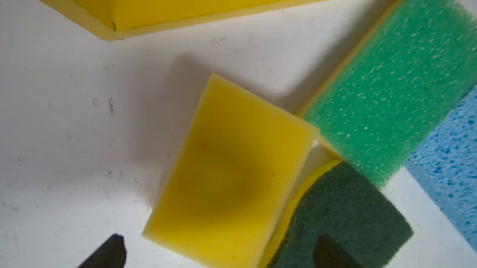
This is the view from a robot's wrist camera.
Q1. Viewed in portrait after an anticlockwise quarter-turn, does the scourer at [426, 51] lie toward the bottom or top?
A1. top

Q2. Setting something down next to the scourer but not between the scourer and the yellow sponge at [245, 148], which side of the scourer should it go, left or right?
A2. right

